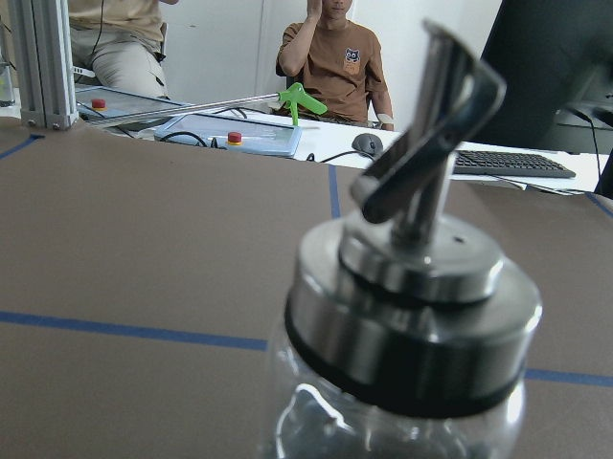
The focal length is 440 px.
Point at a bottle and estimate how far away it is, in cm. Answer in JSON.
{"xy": [398, 343], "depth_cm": 7.6}
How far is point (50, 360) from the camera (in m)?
0.27
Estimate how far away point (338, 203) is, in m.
0.54
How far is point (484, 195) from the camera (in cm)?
63.6
